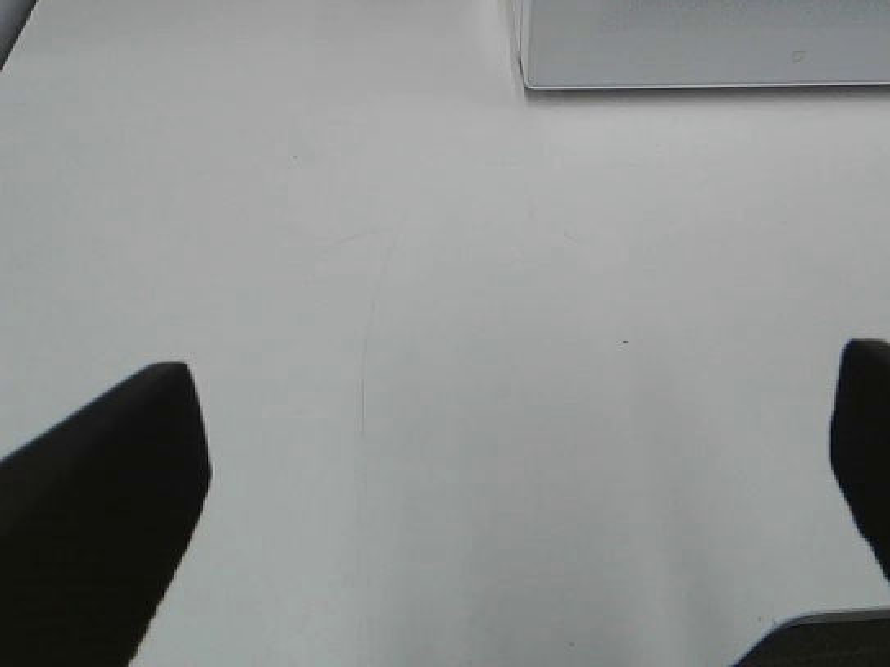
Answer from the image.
Work out where to send the fingers, relative to themselves, to reach the point at [820, 644]. -> Right 11.9 centimetres, down 19.1 centimetres and forward 14.0 centimetres.
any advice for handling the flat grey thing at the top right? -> go gently, avoid scratching its face
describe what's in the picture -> A mostly bare, pale grey-white surface with faint scratches and specks, black gripper fingers at the left and right edges, a flat grey object with a pale rim at the top right, and a dark rounded shape at the bottom right.
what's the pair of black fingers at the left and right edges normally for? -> gripping and holding objects
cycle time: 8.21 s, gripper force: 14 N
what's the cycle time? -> The cycle time is 8.21 s.
